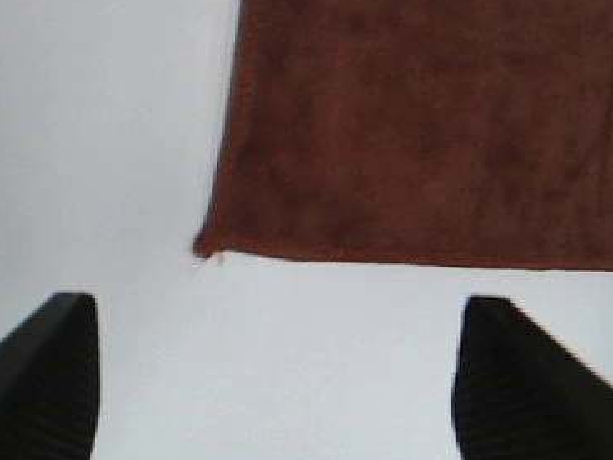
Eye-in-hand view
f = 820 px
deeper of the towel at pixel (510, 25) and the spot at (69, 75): The towel at pixel (510, 25)
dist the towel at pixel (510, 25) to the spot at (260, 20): 11.4 centimetres
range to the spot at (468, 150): 30.7 centimetres
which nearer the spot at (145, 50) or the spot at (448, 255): The spot at (145, 50)
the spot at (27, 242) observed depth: 21.4 centimetres
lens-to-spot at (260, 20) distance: 24.7 centimetres
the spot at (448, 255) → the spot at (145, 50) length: 14.1 centimetres
